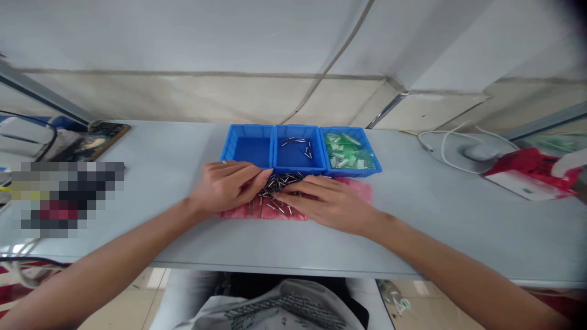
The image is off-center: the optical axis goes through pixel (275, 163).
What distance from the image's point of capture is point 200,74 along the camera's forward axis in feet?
1.097

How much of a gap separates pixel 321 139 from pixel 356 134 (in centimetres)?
10.3

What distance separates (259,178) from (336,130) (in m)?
0.252

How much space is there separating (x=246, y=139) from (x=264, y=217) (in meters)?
0.246

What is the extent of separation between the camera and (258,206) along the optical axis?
24.5 centimetres

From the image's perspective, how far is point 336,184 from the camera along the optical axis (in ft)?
0.687

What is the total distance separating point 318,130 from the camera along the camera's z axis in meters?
0.319

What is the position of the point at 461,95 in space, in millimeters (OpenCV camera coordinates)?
(388, -189, 301)

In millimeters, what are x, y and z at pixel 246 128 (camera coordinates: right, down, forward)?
(-64, -108, 334)

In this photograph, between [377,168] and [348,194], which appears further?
[377,168]

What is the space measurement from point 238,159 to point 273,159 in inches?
4.02

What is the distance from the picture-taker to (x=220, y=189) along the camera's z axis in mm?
164

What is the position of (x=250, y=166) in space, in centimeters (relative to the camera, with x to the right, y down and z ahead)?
(-3.2, 0.6, 18.8)

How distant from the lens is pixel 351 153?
28.5cm

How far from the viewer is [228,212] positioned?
24.5 cm

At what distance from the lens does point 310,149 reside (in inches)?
13.31

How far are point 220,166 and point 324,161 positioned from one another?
0.184 m

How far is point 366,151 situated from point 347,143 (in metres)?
0.042

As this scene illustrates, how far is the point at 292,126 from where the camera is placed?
326 millimetres
